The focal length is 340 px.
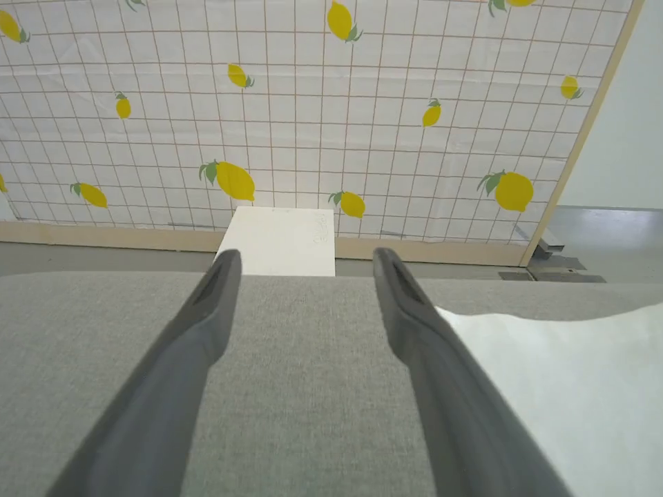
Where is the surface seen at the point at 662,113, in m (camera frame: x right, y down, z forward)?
(0.804, -0.328, 0.857)

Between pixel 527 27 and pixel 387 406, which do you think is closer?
pixel 387 406

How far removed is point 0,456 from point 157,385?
157 millimetres

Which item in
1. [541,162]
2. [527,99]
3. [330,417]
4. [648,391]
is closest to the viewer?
[330,417]

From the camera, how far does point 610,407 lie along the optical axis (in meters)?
0.18

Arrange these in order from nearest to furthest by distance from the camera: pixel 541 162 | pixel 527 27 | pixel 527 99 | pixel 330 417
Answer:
pixel 330 417 → pixel 527 27 → pixel 527 99 → pixel 541 162

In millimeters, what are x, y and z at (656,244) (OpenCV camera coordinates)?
(898, -11, 1000)

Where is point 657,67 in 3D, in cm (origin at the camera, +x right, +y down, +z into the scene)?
(74.1, -41.0, 79.3)

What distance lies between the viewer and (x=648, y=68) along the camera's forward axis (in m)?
0.79

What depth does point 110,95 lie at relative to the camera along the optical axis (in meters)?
0.61

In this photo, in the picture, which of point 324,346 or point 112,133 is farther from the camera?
point 112,133

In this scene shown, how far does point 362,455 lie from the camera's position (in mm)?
155

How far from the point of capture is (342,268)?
844 millimetres

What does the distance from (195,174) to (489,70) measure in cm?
60.7

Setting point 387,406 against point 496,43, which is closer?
point 387,406

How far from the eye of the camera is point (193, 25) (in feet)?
1.79

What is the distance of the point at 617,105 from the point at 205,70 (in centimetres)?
94.5

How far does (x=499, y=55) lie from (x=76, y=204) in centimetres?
95.1

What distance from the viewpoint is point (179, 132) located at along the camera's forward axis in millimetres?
658

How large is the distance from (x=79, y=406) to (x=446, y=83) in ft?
2.25

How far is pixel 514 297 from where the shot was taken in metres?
0.27

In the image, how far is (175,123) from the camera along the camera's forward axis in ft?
2.12

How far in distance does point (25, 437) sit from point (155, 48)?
63.9cm
